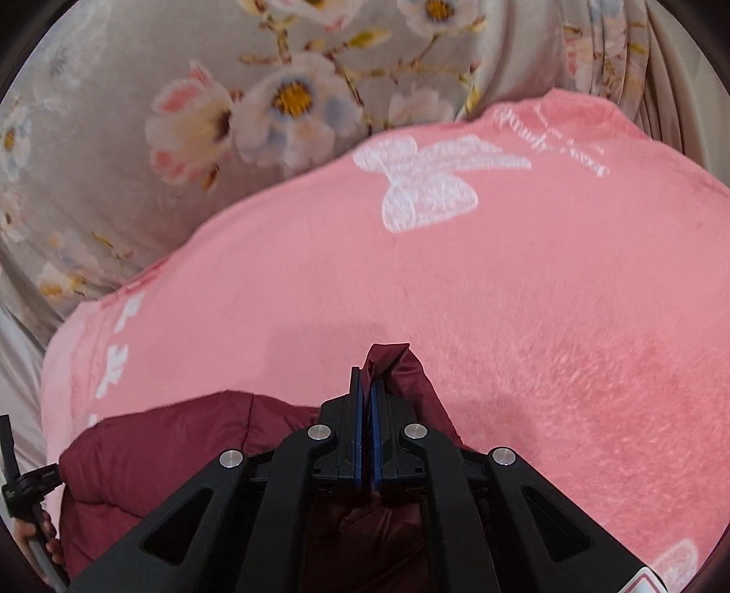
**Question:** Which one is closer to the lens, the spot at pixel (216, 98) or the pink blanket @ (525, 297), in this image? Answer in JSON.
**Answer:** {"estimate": "pink blanket @ (525, 297)"}

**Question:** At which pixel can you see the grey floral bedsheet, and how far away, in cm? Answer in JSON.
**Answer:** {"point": [160, 137], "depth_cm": 30.2}

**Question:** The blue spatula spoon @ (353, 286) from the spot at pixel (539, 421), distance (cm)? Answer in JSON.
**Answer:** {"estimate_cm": null}

